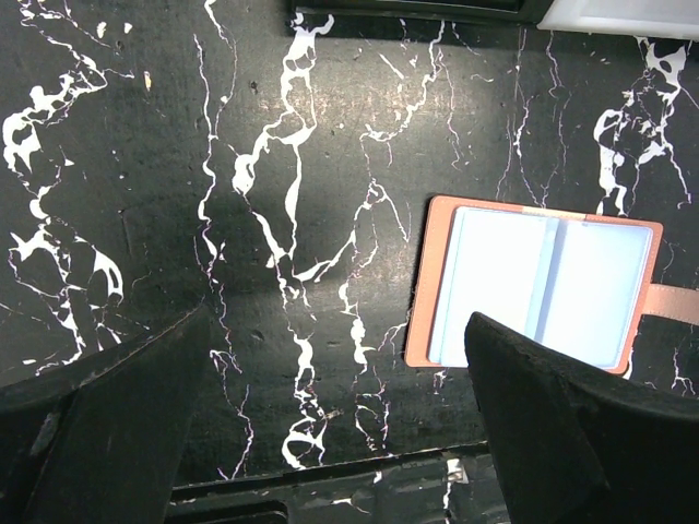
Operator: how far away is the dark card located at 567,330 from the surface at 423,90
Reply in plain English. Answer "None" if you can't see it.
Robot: None
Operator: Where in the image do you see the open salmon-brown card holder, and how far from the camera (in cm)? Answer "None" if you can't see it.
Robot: 542,284, 26.2 cm
